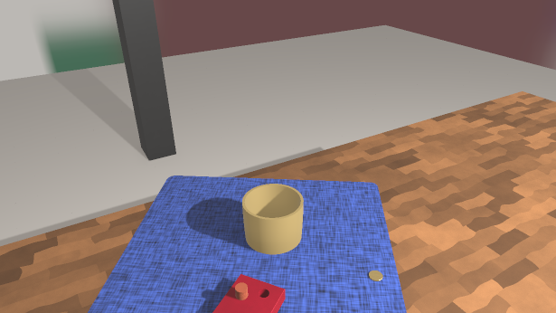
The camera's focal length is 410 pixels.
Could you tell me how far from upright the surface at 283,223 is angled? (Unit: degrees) 0°.
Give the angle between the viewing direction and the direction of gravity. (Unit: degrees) 61°.
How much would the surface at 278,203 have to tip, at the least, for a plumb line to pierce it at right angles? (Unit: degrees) 88°.
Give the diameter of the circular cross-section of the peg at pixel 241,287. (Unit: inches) 0.7 inches.
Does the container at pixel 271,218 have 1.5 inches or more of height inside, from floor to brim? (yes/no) Yes.
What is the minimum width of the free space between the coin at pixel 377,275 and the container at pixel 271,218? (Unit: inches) 4.9 inches.
